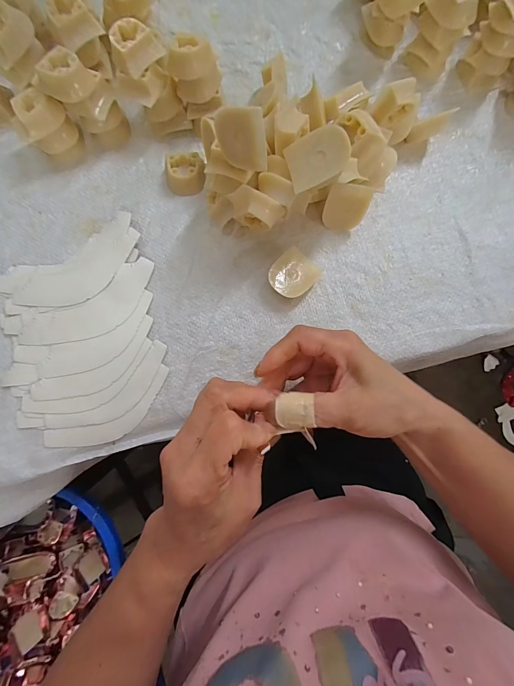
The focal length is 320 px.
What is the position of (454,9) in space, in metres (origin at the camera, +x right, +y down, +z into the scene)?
(0.182, -0.307, 0.291)

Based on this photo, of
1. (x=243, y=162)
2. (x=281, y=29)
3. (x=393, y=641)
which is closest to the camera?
(x=393, y=641)

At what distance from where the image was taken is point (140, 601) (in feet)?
0.65

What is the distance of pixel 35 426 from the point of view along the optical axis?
274 millimetres

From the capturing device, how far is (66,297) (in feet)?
0.95

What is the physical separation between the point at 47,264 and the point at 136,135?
0.16 meters

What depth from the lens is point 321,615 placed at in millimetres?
209

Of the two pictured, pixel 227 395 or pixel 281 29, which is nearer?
pixel 227 395

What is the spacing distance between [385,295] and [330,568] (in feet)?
0.78

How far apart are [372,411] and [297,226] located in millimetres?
199

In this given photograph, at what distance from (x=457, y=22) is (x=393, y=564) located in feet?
1.59

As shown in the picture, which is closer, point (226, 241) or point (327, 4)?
point (226, 241)

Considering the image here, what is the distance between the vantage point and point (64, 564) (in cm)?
40.5

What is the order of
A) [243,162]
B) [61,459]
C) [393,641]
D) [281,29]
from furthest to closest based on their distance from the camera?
[281,29]
[61,459]
[243,162]
[393,641]

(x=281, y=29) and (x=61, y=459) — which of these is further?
(x=281, y=29)

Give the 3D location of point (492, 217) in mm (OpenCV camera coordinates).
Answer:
(240, -128, 323)

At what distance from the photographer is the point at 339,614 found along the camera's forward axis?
210mm

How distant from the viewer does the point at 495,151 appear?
13.18 inches

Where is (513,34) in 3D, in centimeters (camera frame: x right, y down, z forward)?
(24.5, -29.5, 30.2)

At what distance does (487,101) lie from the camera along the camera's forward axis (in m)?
0.34

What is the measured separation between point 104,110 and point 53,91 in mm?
40

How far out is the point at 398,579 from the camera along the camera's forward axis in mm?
229
